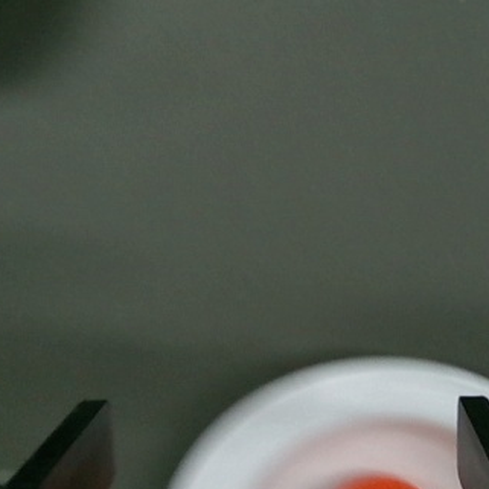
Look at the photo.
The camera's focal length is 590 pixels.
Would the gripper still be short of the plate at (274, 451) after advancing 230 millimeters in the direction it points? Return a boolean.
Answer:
False
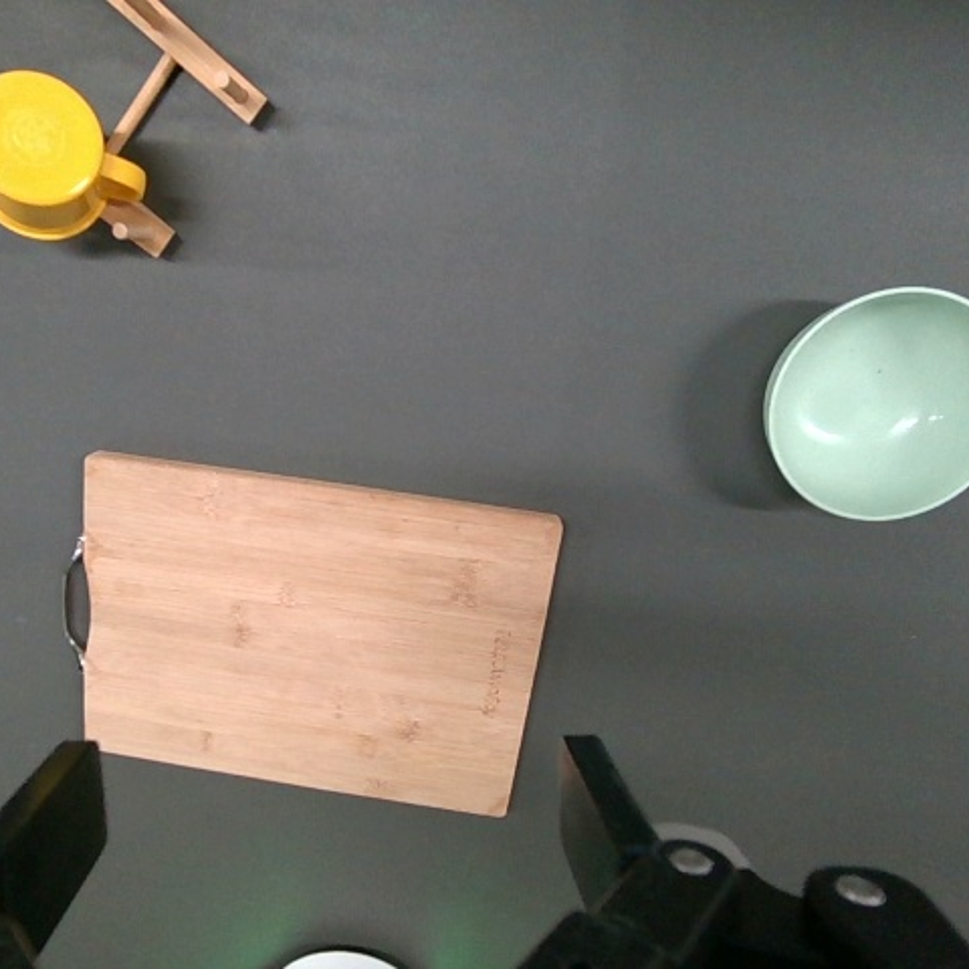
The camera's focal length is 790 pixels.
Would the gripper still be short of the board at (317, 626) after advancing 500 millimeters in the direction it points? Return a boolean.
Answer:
False
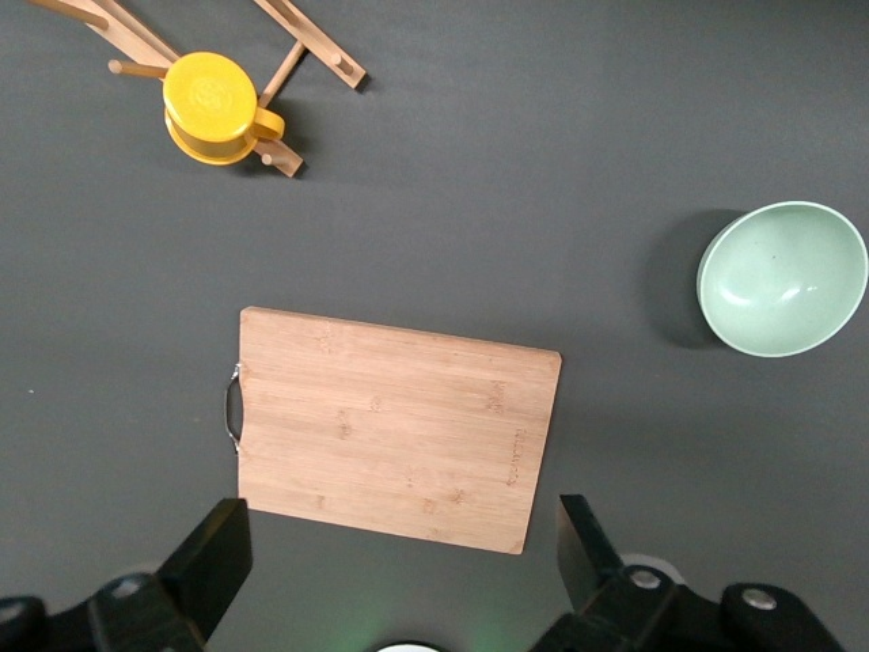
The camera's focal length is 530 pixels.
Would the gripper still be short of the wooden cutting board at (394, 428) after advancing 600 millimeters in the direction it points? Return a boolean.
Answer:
False
